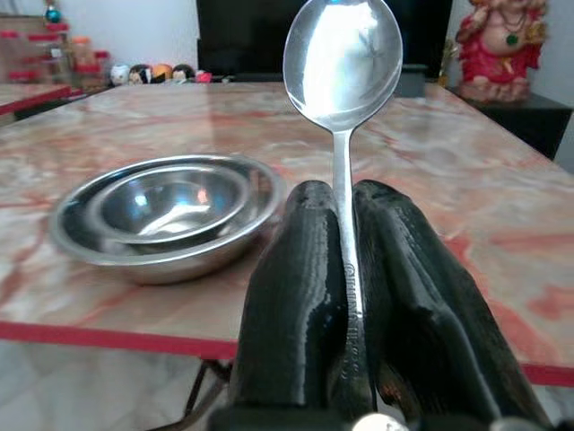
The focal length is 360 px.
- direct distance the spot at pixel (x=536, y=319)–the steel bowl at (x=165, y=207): 0.26 m
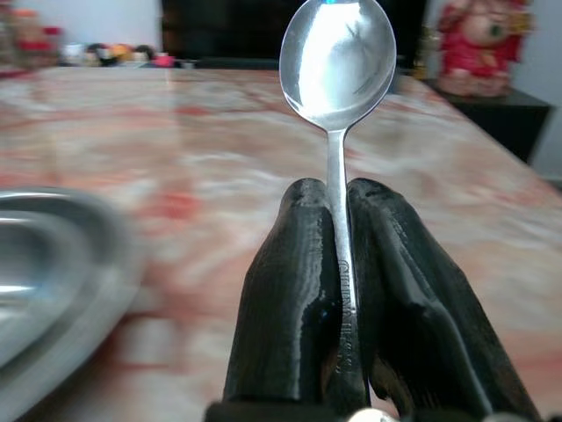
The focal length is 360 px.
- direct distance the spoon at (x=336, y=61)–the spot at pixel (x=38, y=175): 0.32 m
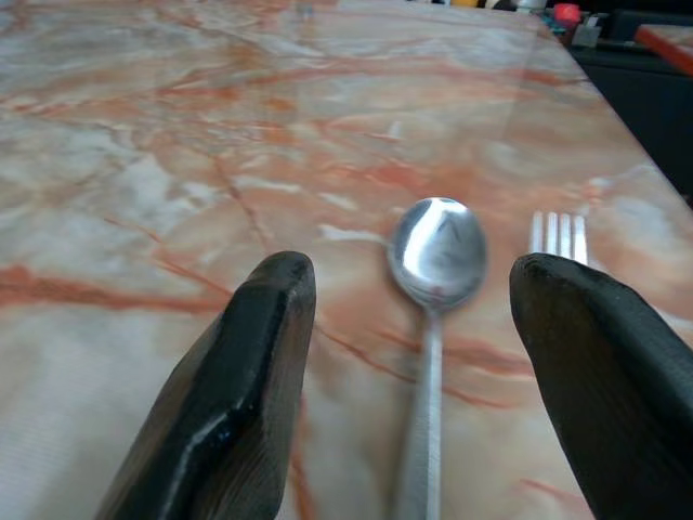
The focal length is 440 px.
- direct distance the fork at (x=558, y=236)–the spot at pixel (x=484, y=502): 0.14 m
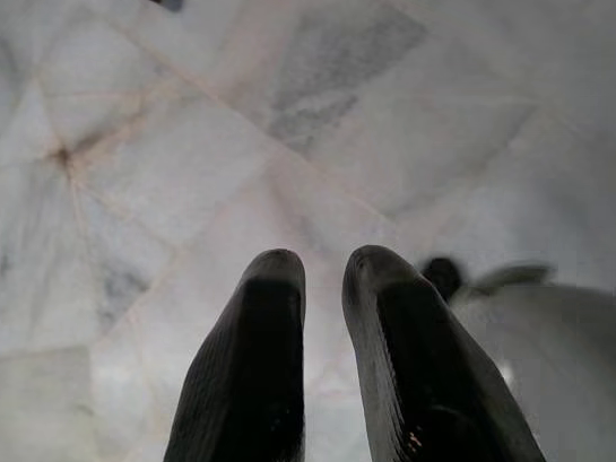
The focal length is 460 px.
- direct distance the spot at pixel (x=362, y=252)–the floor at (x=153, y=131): 0.70 m
